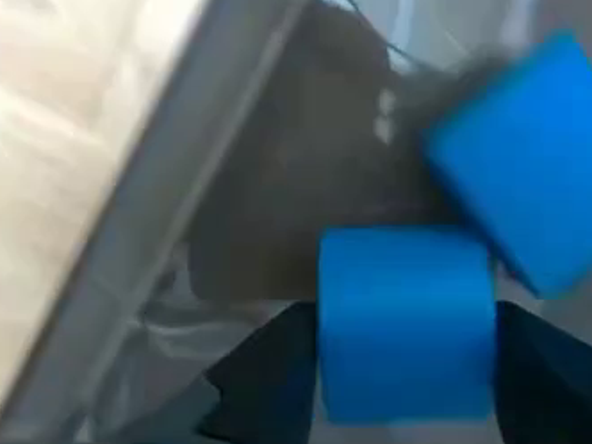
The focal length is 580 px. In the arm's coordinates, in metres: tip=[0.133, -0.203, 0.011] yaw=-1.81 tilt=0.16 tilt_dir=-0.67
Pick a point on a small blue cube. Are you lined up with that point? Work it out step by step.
Small blue cube: pixel (402, 323)
Spot straight below the gripper: (404, 324)
Error right in the image: about -0.002 m
Error up in the image: about 0.005 m
Image right, in the arm's axes = (cos(yaw), sin(yaw)) = (cos(-1.81), sin(-1.81)) = (-0.237, -0.972)
Image up, in the arm's axes = (-sin(yaw), cos(yaw)) = (0.972, -0.237)
Move = error right * image right + error up * image up = -0.002 * (-0.237, -0.972) + 0.005 * (0.972, -0.237) = (0.005, 0.001) m
Goal = tip + move = (0.133, -0.203) + (0.005, 0.001) = (0.138, -0.202) m
Length of the move = sqrt(0.005^2 + 0.001^2) = 0.005 m
Lined up (within 0.02 m)? 0.005 < 0.02, so yes
